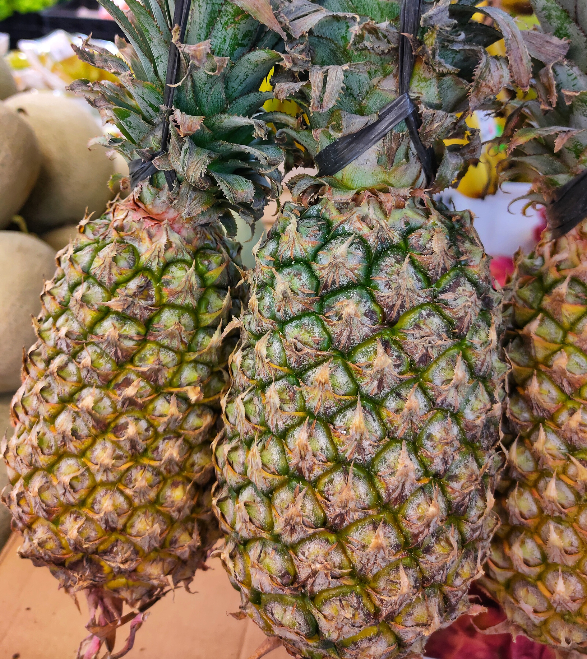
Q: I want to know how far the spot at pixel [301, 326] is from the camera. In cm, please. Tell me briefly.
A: 29.9 cm, roughly.
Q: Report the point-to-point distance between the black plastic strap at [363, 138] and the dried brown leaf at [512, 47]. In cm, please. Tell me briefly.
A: Just about 8.0 cm.
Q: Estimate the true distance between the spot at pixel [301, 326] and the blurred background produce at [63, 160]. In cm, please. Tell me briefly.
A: Estimated: 41.4 cm.
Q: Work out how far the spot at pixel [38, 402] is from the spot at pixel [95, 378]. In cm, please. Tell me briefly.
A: Best guess: 4.5 cm.
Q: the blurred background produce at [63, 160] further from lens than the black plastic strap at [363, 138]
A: yes
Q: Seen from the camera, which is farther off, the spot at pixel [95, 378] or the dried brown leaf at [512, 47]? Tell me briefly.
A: The spot at pixel [95, 378], by depth.
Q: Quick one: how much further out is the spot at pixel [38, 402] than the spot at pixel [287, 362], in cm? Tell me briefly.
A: About 5.6 cm.
